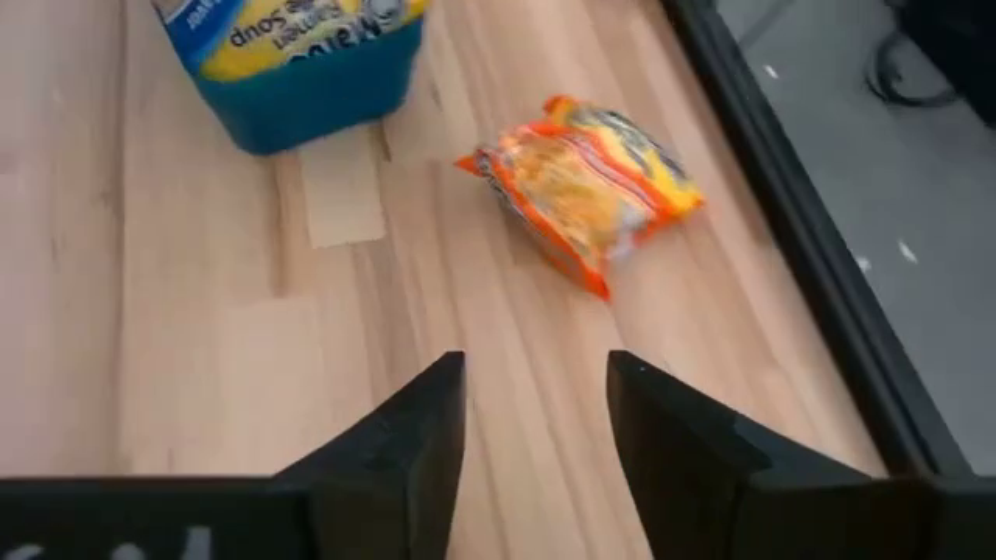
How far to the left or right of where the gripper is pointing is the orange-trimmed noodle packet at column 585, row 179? Something like 4.0 cm to the right.
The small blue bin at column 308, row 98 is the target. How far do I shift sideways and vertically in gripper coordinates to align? It's 11.1 cm to the left and 5.4 cm up.
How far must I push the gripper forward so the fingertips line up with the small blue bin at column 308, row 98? Looks like 19.1 cm.
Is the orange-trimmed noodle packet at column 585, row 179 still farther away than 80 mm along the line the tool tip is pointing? Yes.
